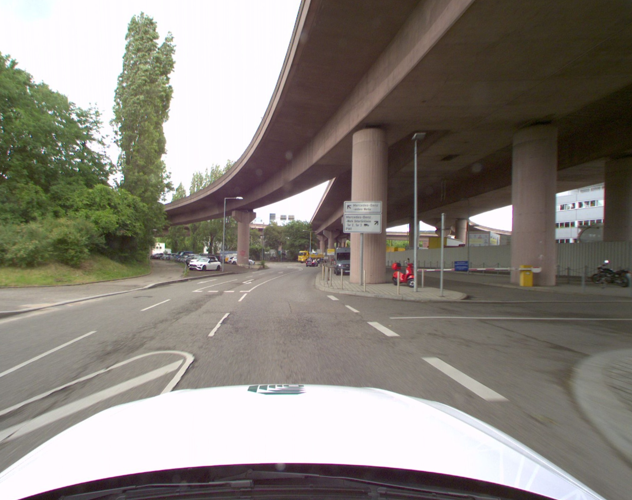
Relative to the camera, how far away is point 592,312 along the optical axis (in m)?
12.1

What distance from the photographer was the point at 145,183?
1202 inches

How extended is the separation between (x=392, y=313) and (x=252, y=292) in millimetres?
7871

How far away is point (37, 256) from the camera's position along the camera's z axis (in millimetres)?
17000

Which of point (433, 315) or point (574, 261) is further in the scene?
point (574, 261)

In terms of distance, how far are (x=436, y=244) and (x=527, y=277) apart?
34439 mm

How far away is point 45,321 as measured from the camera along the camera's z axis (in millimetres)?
7913

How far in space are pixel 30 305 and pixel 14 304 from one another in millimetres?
469

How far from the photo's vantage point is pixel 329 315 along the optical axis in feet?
30.9

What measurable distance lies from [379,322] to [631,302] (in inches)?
486

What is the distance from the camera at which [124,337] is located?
254 inches

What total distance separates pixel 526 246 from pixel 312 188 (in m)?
23.6

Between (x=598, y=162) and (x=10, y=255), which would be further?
(x=598, y=162)

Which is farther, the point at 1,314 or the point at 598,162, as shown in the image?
the point at 598,162

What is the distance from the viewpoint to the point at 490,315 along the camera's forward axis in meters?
10.2

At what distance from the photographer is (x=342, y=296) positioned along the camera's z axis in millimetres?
14398

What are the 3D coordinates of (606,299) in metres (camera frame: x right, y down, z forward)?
(11.23, 1.94, 15.23)

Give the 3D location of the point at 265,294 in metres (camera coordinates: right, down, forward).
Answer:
(-2.35, 1.94, 14.99)

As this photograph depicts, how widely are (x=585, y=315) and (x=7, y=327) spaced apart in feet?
50.4

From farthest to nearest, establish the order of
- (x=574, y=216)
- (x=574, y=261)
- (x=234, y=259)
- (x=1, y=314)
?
1. (x=574, y=216)
2. (x=234, y=259)
3. (x=574, y=261)
4. (x=1, y=314)

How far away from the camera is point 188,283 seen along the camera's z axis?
22036 millimetres

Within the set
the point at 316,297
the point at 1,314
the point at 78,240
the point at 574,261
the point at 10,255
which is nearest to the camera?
the point at 1,314

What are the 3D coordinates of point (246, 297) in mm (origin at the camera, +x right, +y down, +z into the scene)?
(-2931, 1932, 13872)
